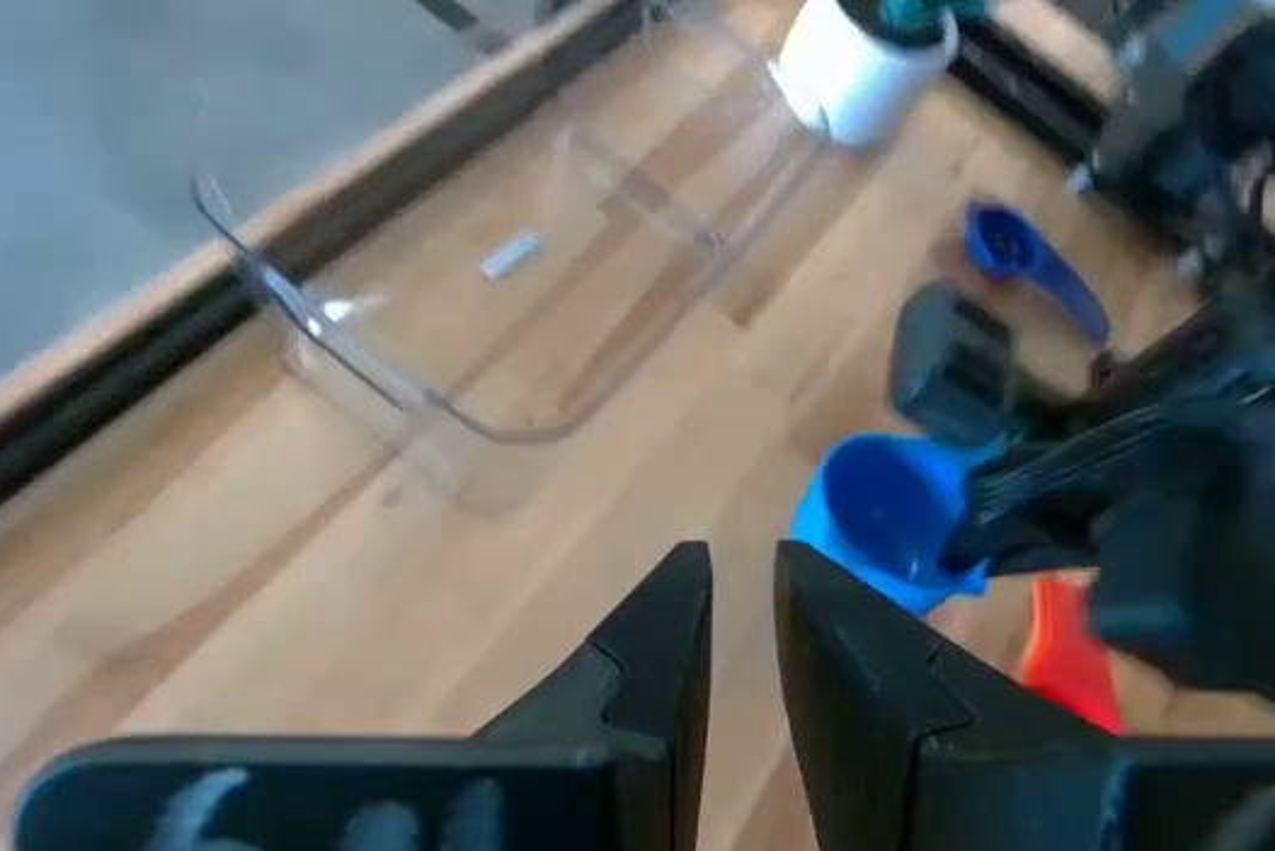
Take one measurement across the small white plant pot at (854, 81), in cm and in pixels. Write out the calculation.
Physical size ≈ 10.9 cm
Edges: (774, 68), (931, 81)
Size in pixels = √((931 − 774)² + (81 − 68)²) = 158 px
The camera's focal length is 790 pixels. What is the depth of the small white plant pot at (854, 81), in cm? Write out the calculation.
Distance = focal length × physical size ÷ size in pixels = 790 × 10.9 ÷ 158 = 54.5 cm
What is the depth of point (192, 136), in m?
1.404
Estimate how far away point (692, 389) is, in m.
0.429
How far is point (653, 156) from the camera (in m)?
0.492
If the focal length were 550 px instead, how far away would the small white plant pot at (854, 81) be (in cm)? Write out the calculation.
Distance = focal length × physical size ÷ size in pixels = 550 × 10.9 ÷ 158 = 37.9 cm
